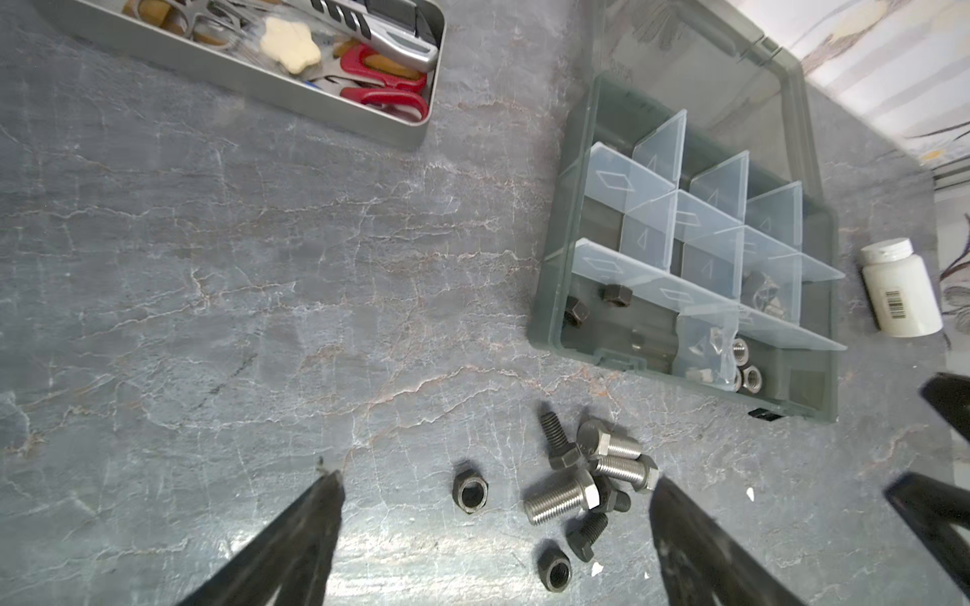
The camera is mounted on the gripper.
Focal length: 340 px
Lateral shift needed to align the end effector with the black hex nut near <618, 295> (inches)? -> right: 3.7
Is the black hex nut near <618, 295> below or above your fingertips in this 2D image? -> above
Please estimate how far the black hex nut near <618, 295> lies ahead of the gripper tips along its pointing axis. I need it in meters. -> 0.170
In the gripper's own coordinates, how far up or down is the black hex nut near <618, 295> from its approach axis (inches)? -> down: 1.0
